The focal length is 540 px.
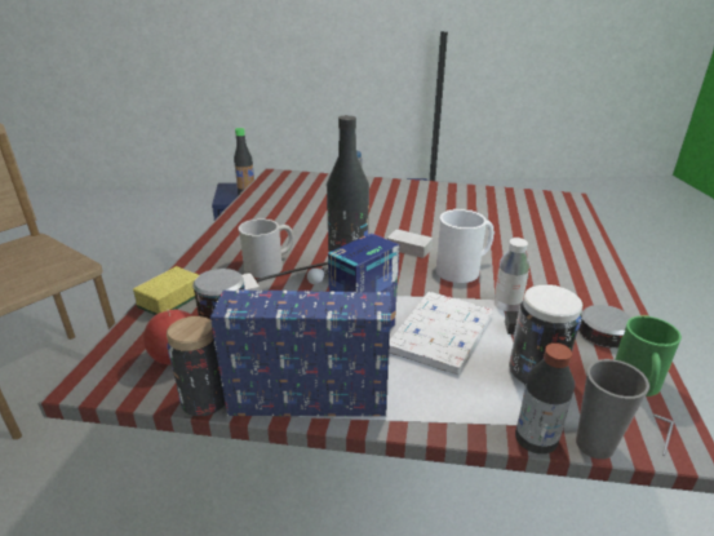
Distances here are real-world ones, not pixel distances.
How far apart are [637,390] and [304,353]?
1.352 ft

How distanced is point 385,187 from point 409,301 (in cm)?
56.7

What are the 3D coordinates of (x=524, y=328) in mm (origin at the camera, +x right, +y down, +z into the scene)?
(237, 85, 734)

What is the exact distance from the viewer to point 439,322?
2.900ft

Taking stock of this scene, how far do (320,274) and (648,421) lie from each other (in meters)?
0.596

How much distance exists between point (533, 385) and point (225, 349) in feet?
1.239

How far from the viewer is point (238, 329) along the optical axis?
652 millimetres

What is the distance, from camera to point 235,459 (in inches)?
66.57

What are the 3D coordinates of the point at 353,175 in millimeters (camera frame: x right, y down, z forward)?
(-5, -158, 928)

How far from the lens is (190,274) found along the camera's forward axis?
0.976 metres

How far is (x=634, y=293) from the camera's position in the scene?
3.258 feet

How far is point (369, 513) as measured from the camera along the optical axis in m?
1.508

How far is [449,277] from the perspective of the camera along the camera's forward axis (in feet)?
3.375

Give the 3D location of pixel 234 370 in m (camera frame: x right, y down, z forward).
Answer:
(-0.153, 0.129, 0.683)

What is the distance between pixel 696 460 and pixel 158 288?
84.9 cm

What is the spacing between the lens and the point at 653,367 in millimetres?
690

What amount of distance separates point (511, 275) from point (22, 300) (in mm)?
1461

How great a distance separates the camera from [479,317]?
0.897 m
